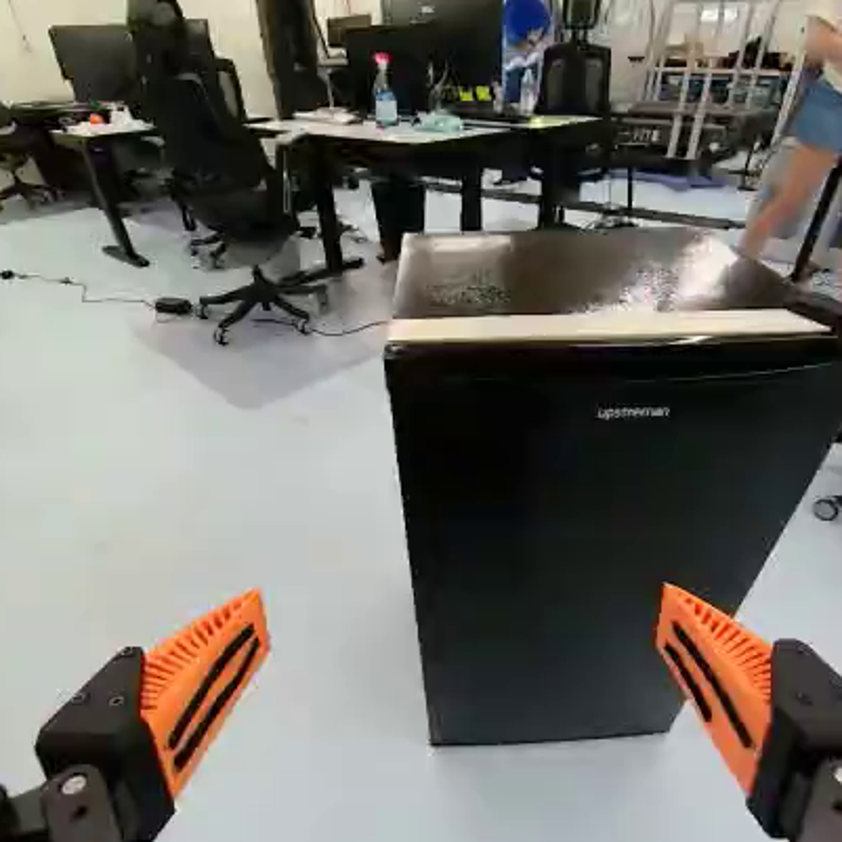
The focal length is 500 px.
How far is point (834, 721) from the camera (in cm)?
11.5
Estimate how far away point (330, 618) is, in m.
1.132
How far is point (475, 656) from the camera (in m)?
0.746
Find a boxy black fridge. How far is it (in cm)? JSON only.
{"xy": [593, 553], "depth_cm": 60.9}
